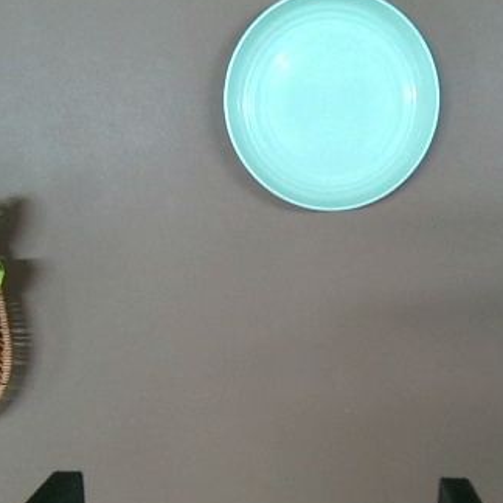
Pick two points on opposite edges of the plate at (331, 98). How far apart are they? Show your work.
Real size: about 19.8 cm
Edge pixels: (224, 98), (438, 98)
Size in pixels = 438 - 224 = 214 px
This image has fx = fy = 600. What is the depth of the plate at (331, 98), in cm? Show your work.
Depth = focal length * real size / size in pixels = 600 * 19.8 / 214 = 55.5 cm
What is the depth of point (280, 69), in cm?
56.2
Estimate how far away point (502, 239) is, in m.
0.608
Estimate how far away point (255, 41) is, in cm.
54.5
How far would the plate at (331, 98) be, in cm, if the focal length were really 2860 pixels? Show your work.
Depth = focal length * real size / size in pixels = 2860 * 19.8 / 214 = 264.6 cm
